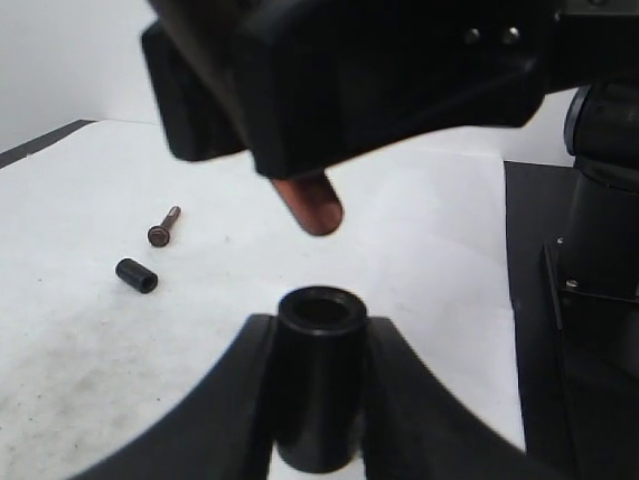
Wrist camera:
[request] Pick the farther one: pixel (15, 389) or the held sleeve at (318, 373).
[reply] pixel (15, 389)
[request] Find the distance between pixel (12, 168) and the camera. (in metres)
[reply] 0.662
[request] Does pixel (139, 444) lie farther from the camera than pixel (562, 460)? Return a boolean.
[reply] False
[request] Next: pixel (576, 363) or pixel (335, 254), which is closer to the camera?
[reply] pixel (576, 363)
